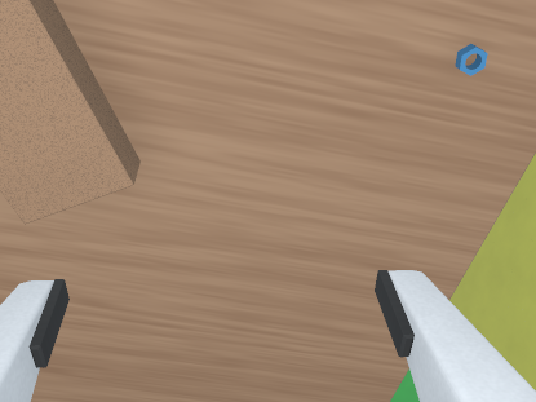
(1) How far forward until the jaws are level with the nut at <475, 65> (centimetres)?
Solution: 26.0 cm.
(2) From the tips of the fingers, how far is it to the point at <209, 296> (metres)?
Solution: 0.359 m.
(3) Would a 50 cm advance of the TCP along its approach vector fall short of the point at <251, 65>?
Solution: No.
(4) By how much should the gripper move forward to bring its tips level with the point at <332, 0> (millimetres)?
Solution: 267 mm.
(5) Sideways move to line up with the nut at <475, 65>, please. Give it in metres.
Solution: 0.166 m to the right.
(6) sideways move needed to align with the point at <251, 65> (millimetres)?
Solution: 21 mm to the right.
